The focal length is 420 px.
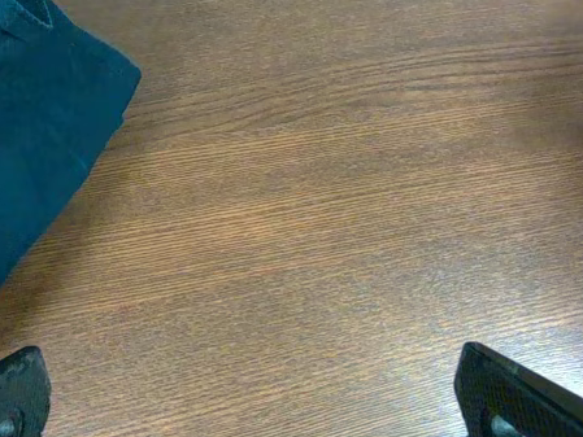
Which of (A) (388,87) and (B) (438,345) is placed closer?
(B) (438,345)

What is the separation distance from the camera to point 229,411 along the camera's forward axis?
22.4cm

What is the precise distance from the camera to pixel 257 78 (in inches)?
11.80

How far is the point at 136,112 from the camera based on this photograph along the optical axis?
0.909ft

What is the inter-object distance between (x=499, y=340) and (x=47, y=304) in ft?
0.869

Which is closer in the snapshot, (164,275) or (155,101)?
(164,275)

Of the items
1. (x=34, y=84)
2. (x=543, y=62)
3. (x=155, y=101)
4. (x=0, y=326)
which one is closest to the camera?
(x=34, y=84)

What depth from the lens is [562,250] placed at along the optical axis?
288 millimetres

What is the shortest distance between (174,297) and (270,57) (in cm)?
18.5

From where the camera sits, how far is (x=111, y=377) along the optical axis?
220 millimetres

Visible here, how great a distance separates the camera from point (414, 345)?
252 millimetres

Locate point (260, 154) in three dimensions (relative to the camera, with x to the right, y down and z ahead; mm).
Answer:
(-21, -42, 279)

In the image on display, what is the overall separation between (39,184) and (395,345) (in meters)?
0.214

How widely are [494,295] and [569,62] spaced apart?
0.677ft

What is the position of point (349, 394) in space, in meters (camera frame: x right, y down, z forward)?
(0.032, 0.098, 0.237)

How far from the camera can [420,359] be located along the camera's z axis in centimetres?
24.9

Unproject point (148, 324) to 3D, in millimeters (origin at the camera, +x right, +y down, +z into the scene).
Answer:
(-81, 60, 232)

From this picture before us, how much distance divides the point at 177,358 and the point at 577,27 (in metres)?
0.397

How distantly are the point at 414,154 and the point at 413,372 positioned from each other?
14.2 centimetres

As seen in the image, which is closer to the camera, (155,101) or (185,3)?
(155,101)

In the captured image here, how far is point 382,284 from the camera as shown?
26.1cm

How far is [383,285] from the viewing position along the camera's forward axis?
10.29 inches

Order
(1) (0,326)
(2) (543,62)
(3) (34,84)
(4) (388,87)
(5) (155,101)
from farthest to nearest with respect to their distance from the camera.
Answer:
1. (2) (543,62)
2. (4) (388,87)
3. (5) (155,101)
4. (1) (0,326)
5. (3) (34,84)
